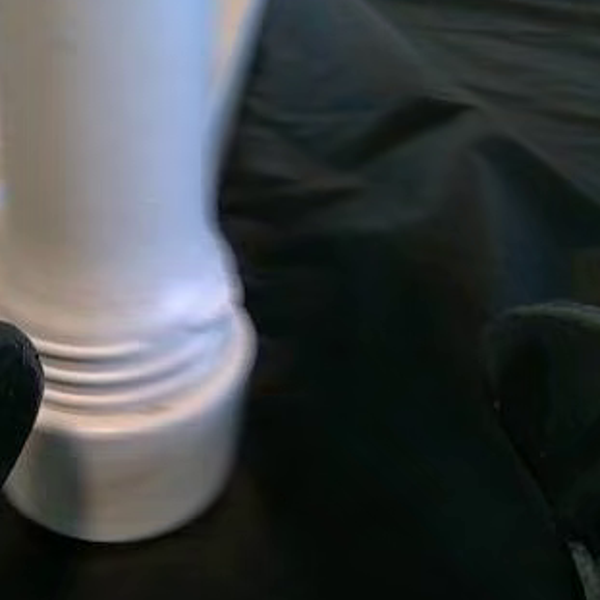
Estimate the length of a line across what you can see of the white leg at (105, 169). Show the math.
True size ≈ 3.2 cm
Edge pixels: (5, 177), (211, 162)
Apparent size = √((211 - 5)² + (177 - 162)²) = 207 px
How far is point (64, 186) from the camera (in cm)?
11.5
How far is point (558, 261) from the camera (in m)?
0.224
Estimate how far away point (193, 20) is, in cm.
10.9
